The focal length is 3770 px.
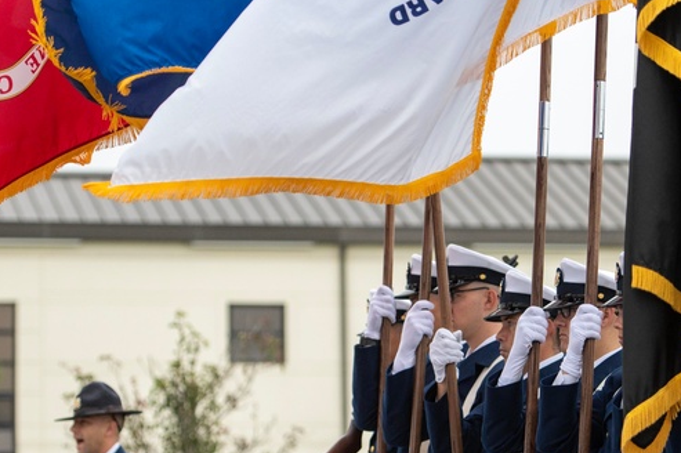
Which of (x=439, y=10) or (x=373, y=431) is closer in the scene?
(x=439, y=10)

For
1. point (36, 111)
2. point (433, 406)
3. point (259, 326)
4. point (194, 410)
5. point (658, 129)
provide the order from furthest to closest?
point (259, 326) → point (194, 410) → point (36, 111) → point (433, 406) → point (658, 129)

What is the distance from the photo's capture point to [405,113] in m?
12.6

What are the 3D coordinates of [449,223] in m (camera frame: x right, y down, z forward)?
(1.56, -0.05, 53.95)

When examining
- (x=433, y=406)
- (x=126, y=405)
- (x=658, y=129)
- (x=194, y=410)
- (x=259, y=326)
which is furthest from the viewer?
(x=259, y=326)

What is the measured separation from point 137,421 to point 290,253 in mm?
19524

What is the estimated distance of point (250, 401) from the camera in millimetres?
52651

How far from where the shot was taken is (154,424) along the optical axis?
34.2 meters

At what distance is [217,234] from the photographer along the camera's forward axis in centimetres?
5380

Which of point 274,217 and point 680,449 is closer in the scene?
point 680,449

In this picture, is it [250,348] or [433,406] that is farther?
[250,348]

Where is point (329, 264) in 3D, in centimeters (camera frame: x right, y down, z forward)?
(-16, 55, 5422)

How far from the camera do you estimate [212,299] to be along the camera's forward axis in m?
53.7

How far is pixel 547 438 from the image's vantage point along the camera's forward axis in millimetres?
12353

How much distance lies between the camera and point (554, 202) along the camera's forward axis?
56.5 metres

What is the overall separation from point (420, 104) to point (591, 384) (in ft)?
4.07

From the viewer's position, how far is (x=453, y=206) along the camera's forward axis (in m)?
55.8

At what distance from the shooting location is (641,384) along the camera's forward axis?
35.1 feet

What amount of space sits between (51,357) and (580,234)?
25.0 feet

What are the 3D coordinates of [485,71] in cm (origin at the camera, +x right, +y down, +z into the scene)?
(50, -54, 1302)

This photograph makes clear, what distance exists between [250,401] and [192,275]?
2.25 metres

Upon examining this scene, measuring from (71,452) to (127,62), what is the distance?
36511 mm

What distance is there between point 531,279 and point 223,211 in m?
40.7
